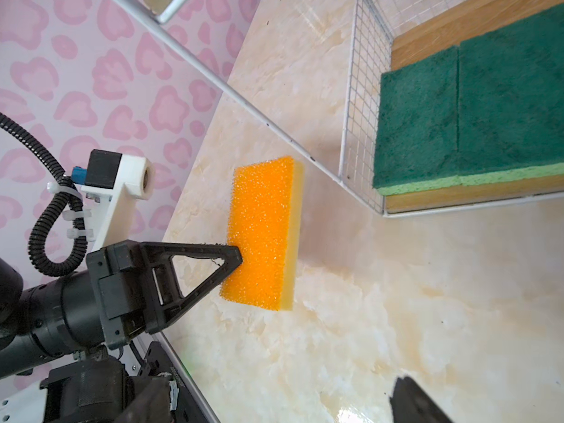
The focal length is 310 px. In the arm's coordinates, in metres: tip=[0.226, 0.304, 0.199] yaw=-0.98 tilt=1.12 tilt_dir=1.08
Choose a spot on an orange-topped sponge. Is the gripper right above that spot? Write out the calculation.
Orange-topped sponge: at (267, 185)
Where the gripper would land: (463, 386)
Error right in the picture ≈ -0.082 m
Error up in the picture ≈ 0.142 m
Picture right, in the arm's axes = (cos(yaw), sin(yaw)) = (cos(-0.98), sin(-0.98)) = (0.557, -0.830)
Picture up, in the arm's axes = (-sin(yaw), cos(yaw)) = (0.830, 0.557)
Move = error right × picture right + error up × picture up = -0.082 × (0.557, -0.830) + 0.142 × (0.830, 0.557) = (0.072, 0.147) m
Goal = tip + move = (0.226, 0.304) + (0.072, 0.147) = (0.298, 0.451) m
Distance to move = √(0.072² + 0.147²) = 0.164 m
Lined up (within 0.02 m)? 0.164 ≥ 0.02, so no
